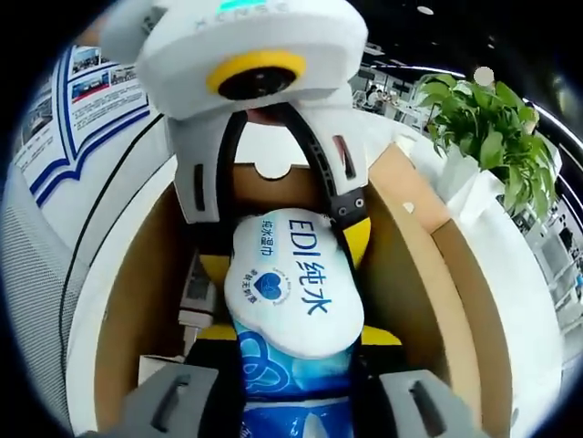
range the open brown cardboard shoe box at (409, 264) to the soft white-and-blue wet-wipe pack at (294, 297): 0.06 m.
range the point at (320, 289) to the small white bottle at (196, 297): 0.09 m.
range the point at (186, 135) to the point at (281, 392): 0.13 m.
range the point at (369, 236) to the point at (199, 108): 0.12 m.
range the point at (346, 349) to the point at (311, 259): 0.05 m.
